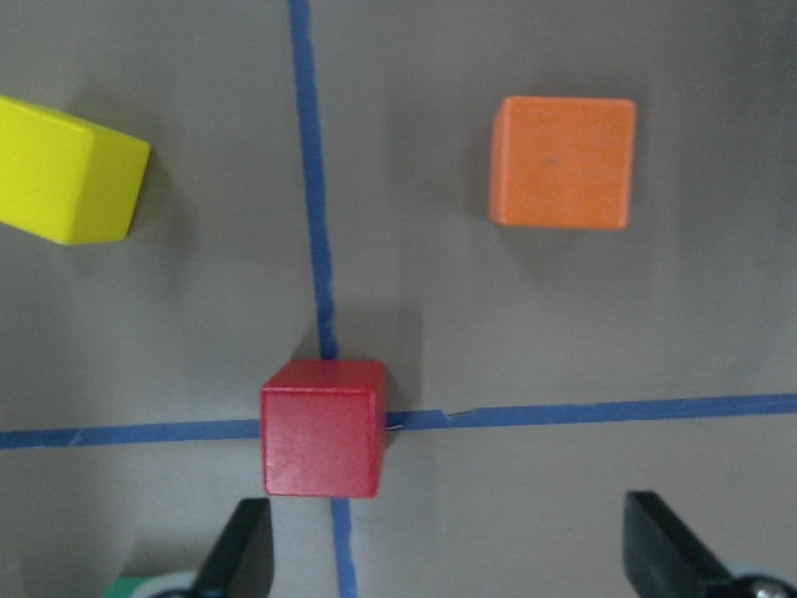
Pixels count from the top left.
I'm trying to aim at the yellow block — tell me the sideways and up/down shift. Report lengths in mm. Left: 146 mm, up: 101 mm
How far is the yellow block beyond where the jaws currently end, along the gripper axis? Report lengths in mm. About 84 mm
